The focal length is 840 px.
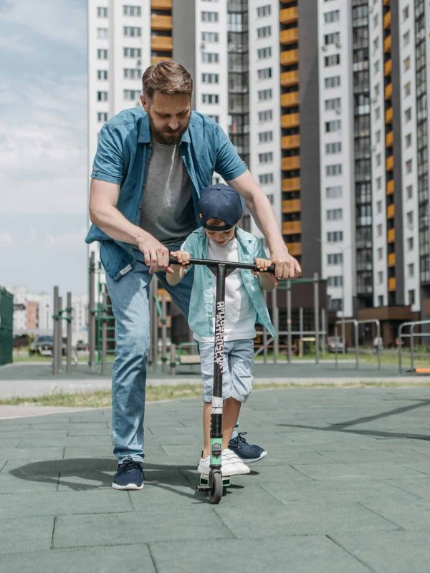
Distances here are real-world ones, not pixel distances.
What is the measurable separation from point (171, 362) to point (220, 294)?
1350cm

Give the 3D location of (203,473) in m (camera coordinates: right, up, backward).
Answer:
(-0.05, -0.84, -3.78)

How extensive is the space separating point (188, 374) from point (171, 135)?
13007 millimetres

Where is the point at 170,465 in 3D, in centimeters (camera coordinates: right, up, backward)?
(-25, -100, -468)

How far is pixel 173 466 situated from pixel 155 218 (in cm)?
139

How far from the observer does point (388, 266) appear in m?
76.1

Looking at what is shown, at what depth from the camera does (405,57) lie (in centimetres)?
7019

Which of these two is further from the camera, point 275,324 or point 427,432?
point 275,324

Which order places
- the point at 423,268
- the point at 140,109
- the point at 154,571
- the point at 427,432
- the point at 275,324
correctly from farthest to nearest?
the point at 423,268 > the point at 275,324 > the point at 427,432 > the point at 140,109 > the point at 154,571

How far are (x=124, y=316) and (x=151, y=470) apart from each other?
2.98 feet

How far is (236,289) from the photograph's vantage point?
13.9 feet

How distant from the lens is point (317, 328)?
2259 centimetres

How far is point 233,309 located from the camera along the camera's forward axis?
4207 mm

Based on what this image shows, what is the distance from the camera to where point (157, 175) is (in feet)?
14.2

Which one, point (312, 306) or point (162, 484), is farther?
point (312, 306)

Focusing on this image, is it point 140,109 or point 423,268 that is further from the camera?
point 423,268

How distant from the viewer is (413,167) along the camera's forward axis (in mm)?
68750

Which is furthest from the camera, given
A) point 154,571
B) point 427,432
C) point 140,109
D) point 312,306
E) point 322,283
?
point 322,283

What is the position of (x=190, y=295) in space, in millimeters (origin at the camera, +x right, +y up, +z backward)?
(-124, -46, -4324)

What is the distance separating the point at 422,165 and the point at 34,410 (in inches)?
2436

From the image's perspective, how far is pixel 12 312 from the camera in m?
22.8

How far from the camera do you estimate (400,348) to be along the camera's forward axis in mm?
16625

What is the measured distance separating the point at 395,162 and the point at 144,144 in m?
71.0
